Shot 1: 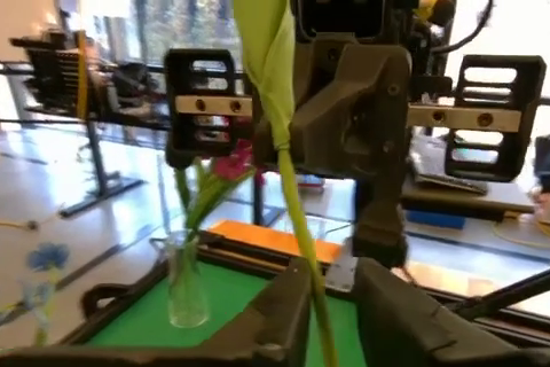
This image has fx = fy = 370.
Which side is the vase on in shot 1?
left
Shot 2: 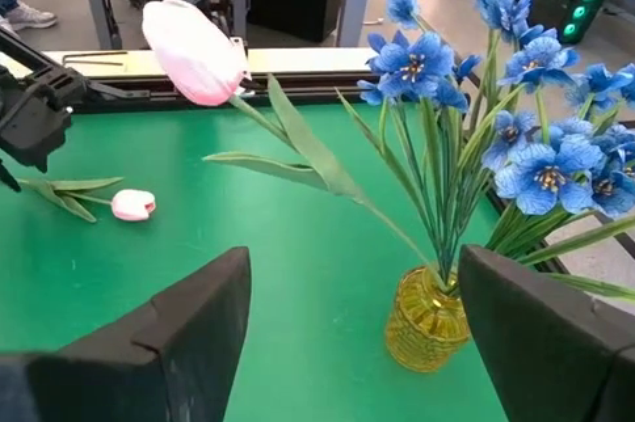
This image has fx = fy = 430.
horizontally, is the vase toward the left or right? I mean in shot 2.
right
